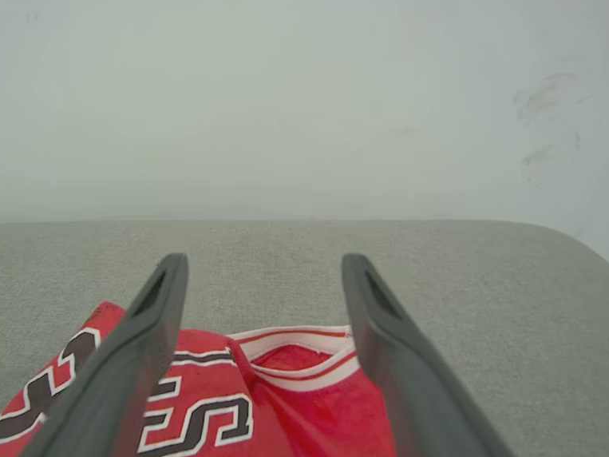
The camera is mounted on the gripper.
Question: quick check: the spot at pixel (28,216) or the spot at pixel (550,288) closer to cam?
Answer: the spot at pixel (550,288)

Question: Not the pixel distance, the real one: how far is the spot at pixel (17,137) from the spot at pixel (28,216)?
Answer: 14.9 cm

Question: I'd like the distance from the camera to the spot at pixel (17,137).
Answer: 59.3 cm

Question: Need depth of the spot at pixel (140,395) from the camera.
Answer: 7.0 cm

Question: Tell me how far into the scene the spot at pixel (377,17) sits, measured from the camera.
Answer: 54.4 cm

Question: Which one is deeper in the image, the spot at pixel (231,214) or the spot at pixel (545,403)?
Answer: the spot at pixel (231,214)

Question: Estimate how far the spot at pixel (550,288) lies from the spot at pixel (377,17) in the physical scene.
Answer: 39.7 cm

